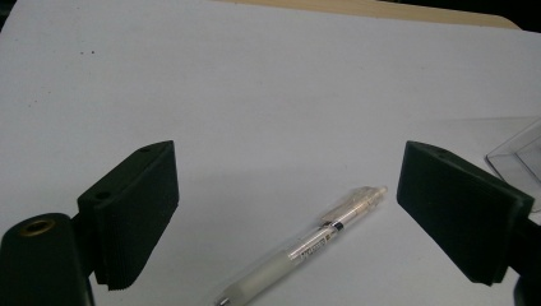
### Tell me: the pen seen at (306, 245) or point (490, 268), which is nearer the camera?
Going with point (490, 268).

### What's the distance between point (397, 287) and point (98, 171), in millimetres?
About 198 mm, straight-line.

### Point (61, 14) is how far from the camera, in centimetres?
That's 24.3 cm.

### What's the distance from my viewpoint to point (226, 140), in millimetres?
Somewhere near 206 mm.

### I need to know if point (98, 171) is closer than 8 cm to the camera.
No.

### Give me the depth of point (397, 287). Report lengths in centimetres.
Roughly 17.1 cm.

